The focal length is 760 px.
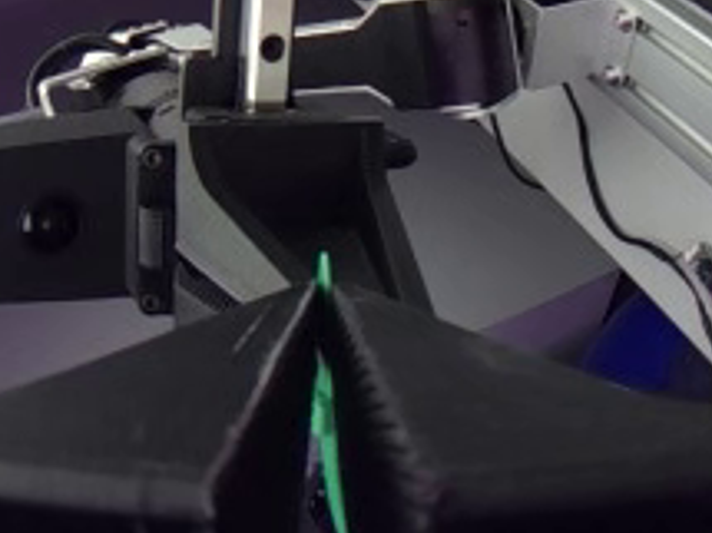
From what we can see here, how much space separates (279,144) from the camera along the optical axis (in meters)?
0.168

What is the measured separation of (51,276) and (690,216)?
41.2cm

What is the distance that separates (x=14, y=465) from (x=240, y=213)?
11.1 centimetres

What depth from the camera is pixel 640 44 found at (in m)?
0.413

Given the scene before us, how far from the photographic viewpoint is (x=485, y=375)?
0.219 ft

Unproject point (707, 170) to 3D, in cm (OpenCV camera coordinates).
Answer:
(20.2, -4.7, 39.8)

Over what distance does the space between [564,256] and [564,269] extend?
0.043 metres

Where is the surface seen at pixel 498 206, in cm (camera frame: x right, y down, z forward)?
(35.7, -14.4, 187.0)

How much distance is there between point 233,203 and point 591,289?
1.702 metres

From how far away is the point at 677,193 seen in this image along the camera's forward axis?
47.2cm

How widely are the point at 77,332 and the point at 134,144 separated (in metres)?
1.571

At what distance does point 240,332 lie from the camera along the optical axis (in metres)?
0.079

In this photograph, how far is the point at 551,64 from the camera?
43.1cm

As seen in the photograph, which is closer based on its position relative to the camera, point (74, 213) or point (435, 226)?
point (74, 213)

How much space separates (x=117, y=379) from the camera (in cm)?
6.2

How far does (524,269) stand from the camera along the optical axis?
174.9 cm

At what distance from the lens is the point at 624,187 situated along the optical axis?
1.729ft

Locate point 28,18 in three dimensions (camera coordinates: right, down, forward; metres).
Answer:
(-1.223, -0.878, 2.492)

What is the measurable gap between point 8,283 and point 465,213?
1.707 metres

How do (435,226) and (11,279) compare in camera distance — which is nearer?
(11,279)

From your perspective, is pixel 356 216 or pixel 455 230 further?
pixel 455 230
